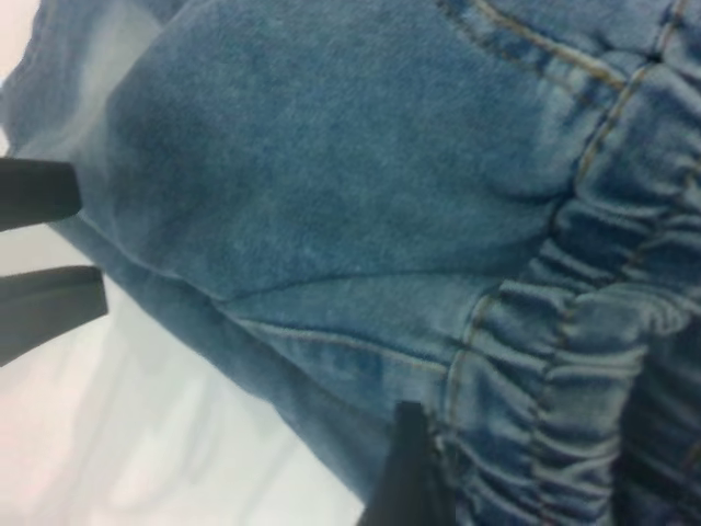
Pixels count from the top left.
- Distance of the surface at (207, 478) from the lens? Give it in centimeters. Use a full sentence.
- The surface at (207, 478) sits 29.5cm from the camera.
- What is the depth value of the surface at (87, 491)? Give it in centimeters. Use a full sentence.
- From the lens, the surface at (87, 491) is about 37.8cm away.
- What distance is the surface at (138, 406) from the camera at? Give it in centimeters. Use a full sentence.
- Seen from the camera, the surface at (138, 406) lies at a depth of 34.2cm.
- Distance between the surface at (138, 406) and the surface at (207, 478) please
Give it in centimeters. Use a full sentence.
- The surface at (138, 406) and the surface at (207, 478) are 6.9cm apart.
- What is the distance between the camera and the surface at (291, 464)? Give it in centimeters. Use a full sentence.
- From the lens, the surface at (291, 464) is about 25.4cm away.
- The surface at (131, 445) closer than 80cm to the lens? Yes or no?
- Yes
